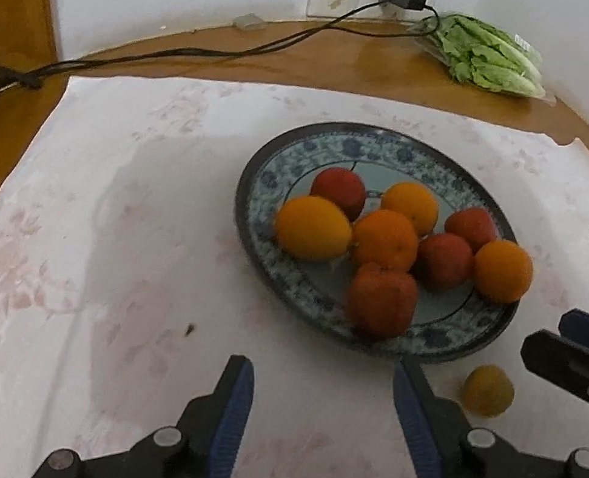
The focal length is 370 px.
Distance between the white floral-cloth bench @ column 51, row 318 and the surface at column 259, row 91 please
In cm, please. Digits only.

25.0

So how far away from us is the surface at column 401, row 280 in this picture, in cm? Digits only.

15.3

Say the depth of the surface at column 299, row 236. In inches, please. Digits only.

6.8

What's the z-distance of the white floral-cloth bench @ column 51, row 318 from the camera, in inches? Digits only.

6.0

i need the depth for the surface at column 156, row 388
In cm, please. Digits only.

14.2

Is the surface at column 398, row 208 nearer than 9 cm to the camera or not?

No.

